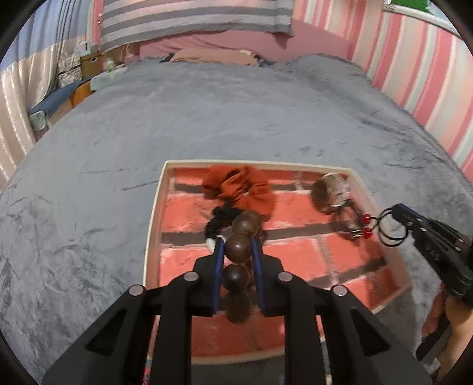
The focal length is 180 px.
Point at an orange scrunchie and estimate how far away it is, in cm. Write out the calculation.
Pixel: (224, 182)
Endpoints: (206, 173), (274, 198)
Apparent size = sqrt((274 - 206)^2 + (198 - 173)^2) = 72 px
Real size: about 9.0 cm
Distance = focal length * real size / apparent size = 180 * 9.0 / 72 = 22.5 cm
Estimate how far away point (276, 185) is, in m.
0.29
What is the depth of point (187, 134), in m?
0.36
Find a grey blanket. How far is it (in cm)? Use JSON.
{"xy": [87, 189], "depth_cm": 22.7}
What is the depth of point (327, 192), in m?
0.24
